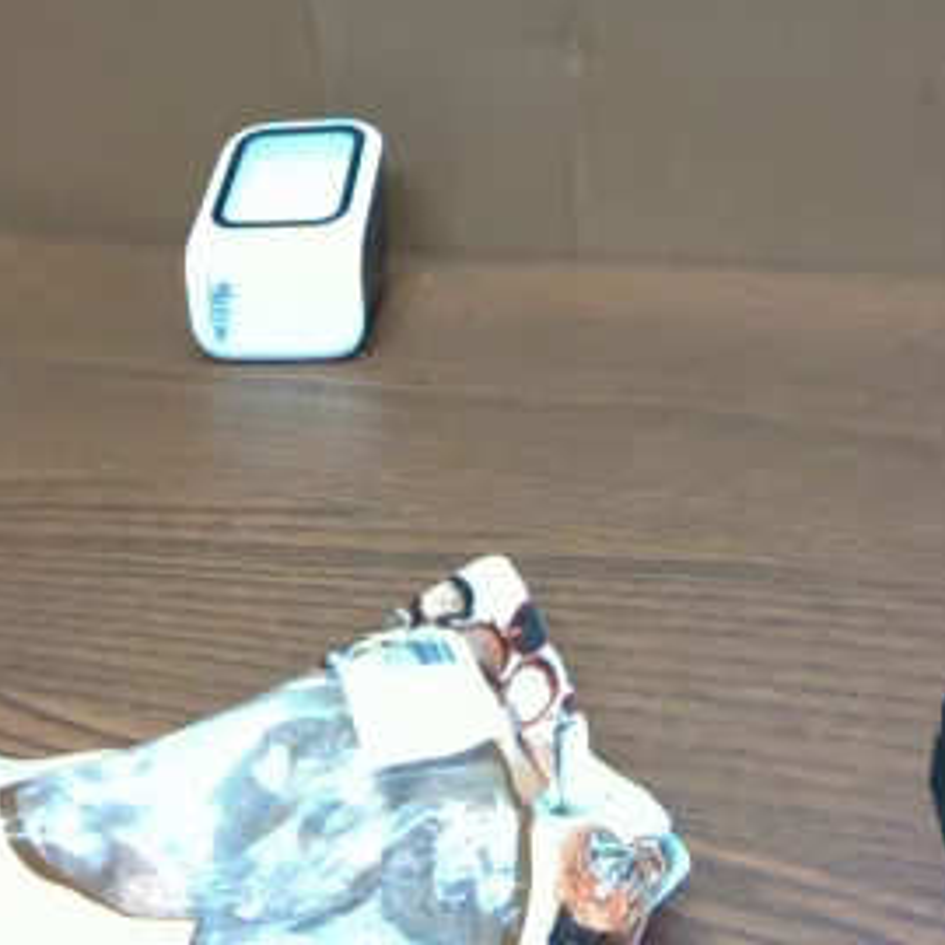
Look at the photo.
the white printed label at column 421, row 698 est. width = 0.036 meters
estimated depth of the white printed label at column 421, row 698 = 0.309 meters
